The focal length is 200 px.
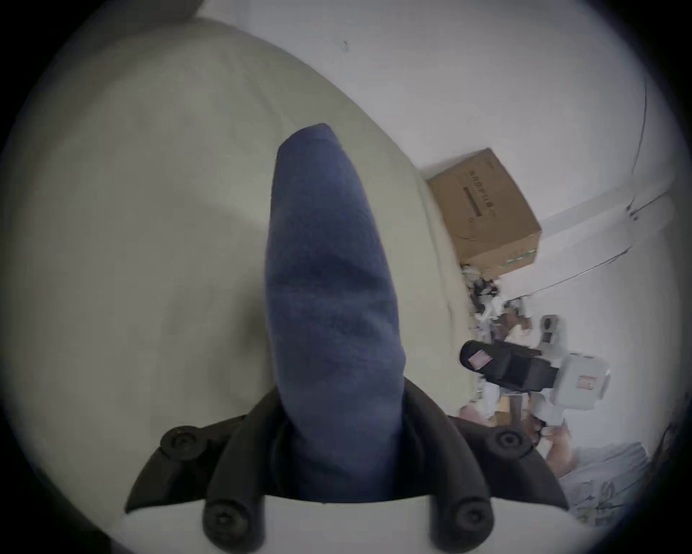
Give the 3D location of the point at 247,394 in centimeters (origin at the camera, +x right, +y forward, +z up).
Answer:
(-7.3, 12.5, -8.6)

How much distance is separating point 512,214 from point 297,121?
1059 mm

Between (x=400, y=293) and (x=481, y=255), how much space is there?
31.89 inches

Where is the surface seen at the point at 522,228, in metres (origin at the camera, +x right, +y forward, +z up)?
(0.865, 0.744, 0.245)

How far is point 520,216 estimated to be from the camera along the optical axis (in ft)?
2.473

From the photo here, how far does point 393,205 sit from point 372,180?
8.3cm

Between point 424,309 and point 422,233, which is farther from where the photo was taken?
point 422,233

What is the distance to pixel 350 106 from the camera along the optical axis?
1.949ft

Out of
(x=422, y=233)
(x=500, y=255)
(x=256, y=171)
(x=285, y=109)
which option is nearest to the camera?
(x=256, y=171)

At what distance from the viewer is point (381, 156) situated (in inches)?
22.58

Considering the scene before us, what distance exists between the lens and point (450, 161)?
1.009 meters

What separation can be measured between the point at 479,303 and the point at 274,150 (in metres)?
1.100

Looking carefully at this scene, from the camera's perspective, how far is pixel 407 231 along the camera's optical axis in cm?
48.1

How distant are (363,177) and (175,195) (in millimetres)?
361

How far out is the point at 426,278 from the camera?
474 millimetres

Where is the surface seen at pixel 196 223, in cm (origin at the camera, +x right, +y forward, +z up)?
(-12.3, 13.5, 4.5)

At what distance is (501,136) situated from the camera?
757 millimetres

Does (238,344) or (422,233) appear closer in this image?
(238,344)

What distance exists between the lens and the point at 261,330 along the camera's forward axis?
15.3 centimetres

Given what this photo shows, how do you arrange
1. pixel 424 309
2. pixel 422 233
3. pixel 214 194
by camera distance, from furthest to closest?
pixel 422 233, pixel 424 309, pixel 214 194

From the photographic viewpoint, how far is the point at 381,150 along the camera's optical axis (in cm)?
60.4

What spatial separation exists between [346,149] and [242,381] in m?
0.447

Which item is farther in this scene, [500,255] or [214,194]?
[500,255]
